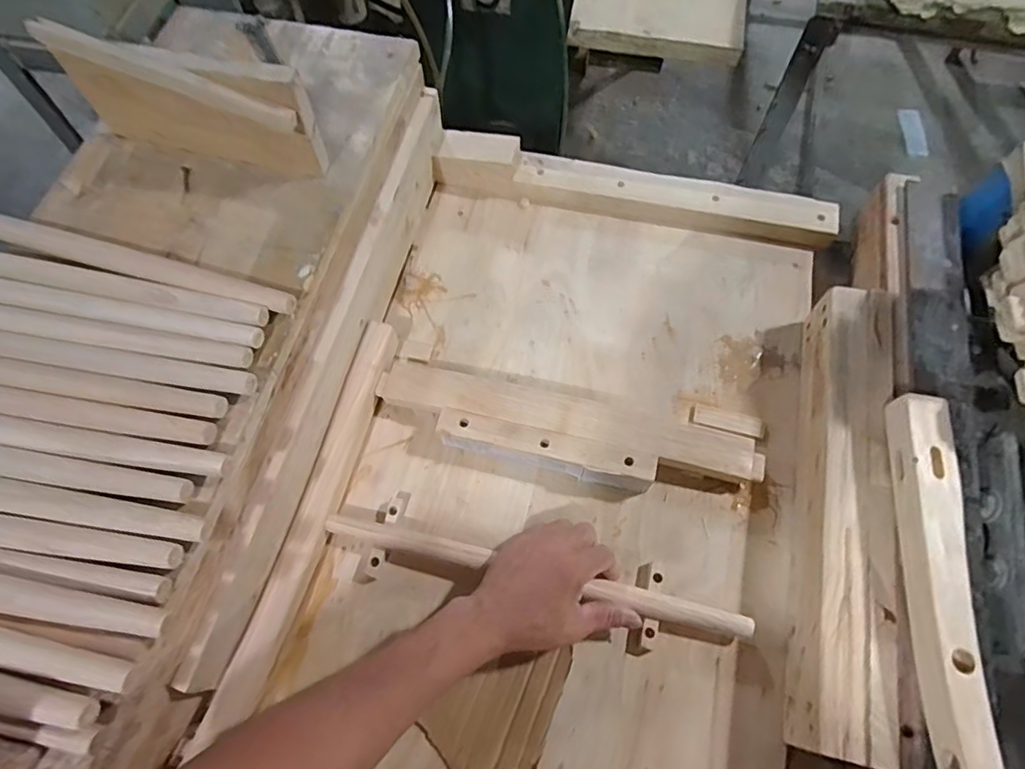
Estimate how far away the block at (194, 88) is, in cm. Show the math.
Opposite edges: (34, 39), (306, 92)
Physical span ≈ 26.3 cm
Apparent span = √((306 − 34)² + (92 − 39)²) = 277 px
Focal length ≈ 560 px
Depth = focal length × physical span ÷ apparent span = 560 × 26.3 ÷ 277 = 53.2 cm
